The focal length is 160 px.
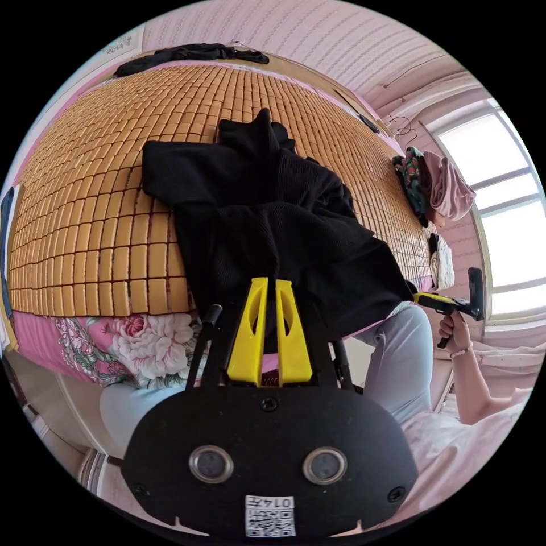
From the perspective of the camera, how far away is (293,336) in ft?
0.254

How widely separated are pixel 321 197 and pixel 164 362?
292mm

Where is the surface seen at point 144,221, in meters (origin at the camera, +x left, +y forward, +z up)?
(0.154, 0.144, 0.067)

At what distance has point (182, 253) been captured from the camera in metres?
0.158

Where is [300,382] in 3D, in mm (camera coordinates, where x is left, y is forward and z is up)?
(-11, 60, -44)

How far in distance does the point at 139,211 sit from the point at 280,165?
7.14 inches

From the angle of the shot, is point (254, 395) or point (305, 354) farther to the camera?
point (305, 354)

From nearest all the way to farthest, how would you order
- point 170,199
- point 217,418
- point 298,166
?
1. point 217,418
2. point 170,199
3. point 298,166

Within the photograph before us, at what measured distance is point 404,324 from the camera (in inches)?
14.13

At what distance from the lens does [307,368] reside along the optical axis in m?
0.063

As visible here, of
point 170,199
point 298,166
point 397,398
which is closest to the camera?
point 170,199

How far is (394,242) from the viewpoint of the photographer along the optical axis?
14.45 inches

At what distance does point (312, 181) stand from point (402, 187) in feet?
2.205

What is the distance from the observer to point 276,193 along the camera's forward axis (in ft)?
0.562

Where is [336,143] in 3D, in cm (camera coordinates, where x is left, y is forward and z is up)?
(-17.1, 33.2, 37.8)

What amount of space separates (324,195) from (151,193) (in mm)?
224

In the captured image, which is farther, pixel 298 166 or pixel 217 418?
pixel 298 166

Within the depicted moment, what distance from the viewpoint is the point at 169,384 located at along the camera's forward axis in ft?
0.457

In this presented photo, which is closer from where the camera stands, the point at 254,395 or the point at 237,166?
the point at 254,395

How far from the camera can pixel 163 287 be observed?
0.148 m

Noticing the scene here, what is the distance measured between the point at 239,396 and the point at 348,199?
31.5cm

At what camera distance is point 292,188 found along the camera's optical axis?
17.3 cm

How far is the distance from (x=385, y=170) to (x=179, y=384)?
2.732 ft
